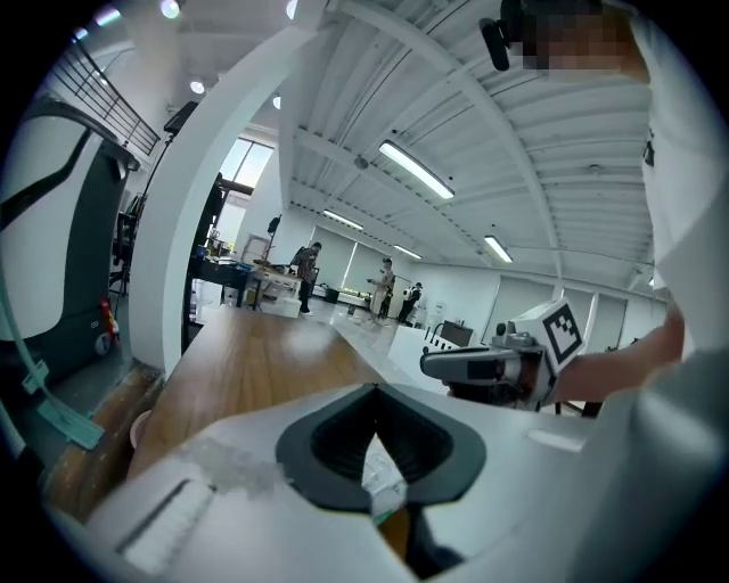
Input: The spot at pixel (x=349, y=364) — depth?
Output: 2.0 feet
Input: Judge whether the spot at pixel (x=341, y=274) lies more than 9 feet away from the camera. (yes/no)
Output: Yes
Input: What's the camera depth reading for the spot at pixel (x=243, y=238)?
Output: 15.1 feet
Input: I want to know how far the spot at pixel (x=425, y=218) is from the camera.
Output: 11.8 feet
